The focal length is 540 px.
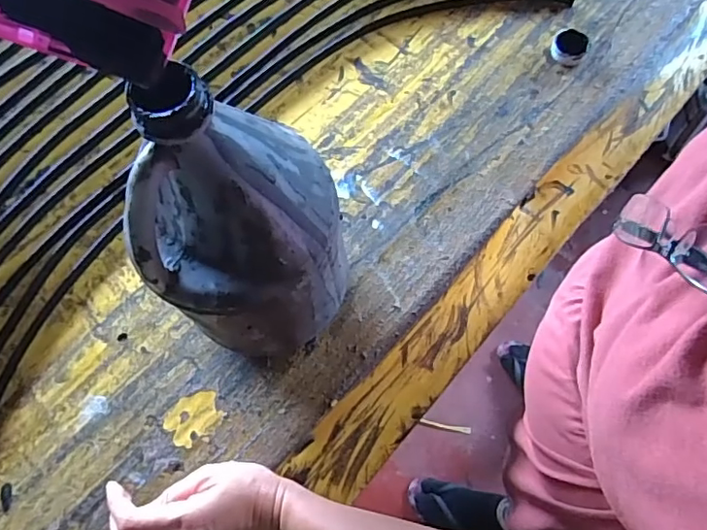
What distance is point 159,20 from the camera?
176 millimetres

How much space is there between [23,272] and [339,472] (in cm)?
36.3

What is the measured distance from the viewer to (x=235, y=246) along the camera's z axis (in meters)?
0.336

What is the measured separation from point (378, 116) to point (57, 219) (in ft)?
1.158

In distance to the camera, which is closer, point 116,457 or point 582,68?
point 116,457

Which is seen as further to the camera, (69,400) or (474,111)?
(474,111)

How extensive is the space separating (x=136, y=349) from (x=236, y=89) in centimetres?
30.2

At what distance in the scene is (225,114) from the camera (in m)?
0.297

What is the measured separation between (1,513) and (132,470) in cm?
10.7

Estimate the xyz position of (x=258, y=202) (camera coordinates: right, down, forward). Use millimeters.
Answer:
(-54, -36, 314)

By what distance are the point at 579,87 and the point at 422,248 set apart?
0.894ft

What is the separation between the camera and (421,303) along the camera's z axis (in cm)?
51.4

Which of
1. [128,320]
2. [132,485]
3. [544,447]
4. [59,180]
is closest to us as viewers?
[544,447]

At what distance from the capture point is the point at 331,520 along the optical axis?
409 millimetres

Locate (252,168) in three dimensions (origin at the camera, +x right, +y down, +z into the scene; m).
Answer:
(-0.056, -0.054, 0.306)

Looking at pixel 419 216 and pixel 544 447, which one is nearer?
pixel 544 447

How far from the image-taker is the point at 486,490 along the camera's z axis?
46.99 inches

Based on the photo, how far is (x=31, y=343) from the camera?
1.704 ft

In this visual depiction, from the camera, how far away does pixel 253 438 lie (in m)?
0.478

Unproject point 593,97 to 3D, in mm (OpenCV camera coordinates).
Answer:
(272, -189, 596)

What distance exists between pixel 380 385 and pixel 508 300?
158mm

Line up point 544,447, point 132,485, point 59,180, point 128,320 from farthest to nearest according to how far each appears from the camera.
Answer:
1. point 59,180
2. point 128,320
3. point 132,485
4. point 544,447

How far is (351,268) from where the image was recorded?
20.91 inches
